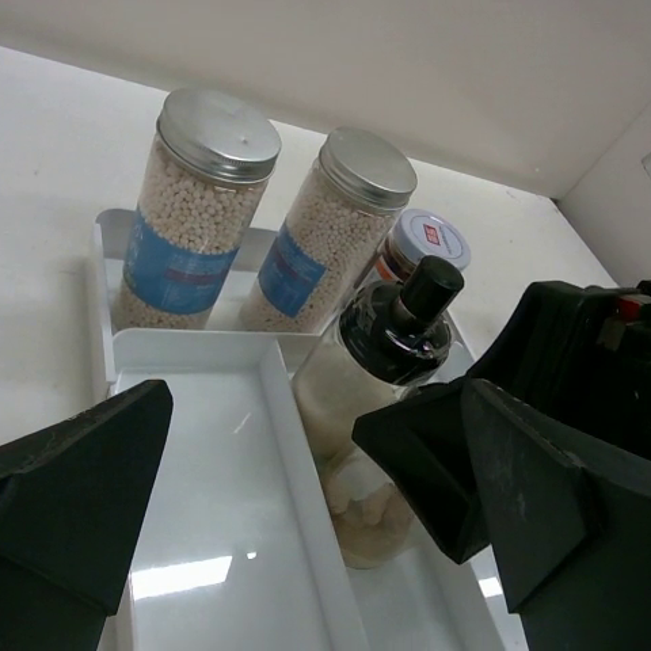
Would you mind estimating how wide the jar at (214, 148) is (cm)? Maybe 5.5 cm.
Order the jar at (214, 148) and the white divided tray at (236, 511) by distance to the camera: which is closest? That would be the jar.
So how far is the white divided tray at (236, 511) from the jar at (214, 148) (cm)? 19.0 cm or so.
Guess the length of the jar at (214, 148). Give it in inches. Roughly 5.2 in.
